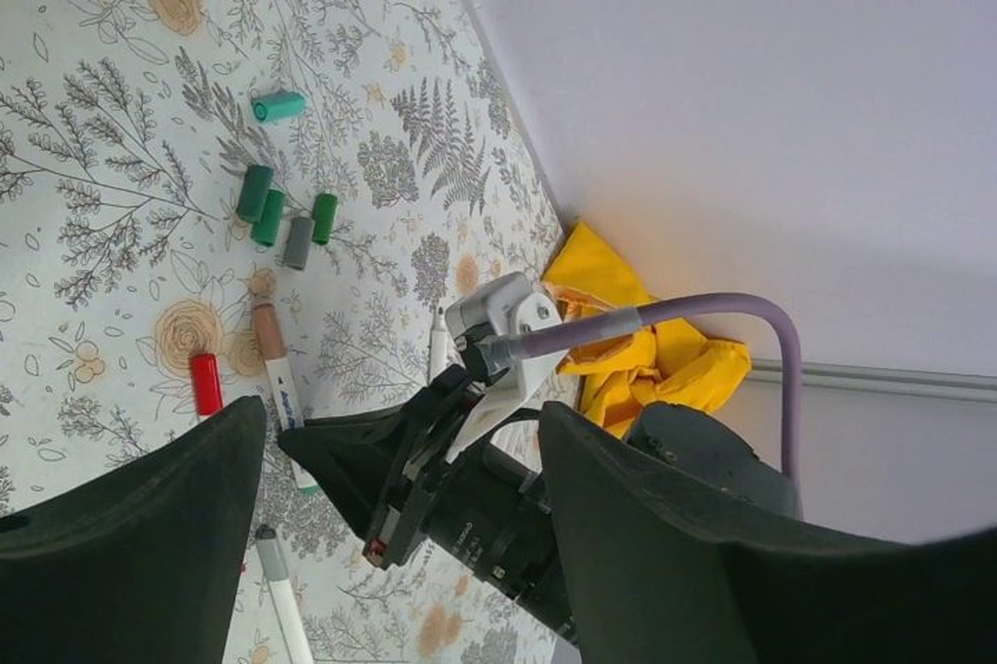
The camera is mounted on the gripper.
Find: distance between gripper tips and the green cap at 266,227. Report lengths in cm. A rough figure will do.

about 21 cm

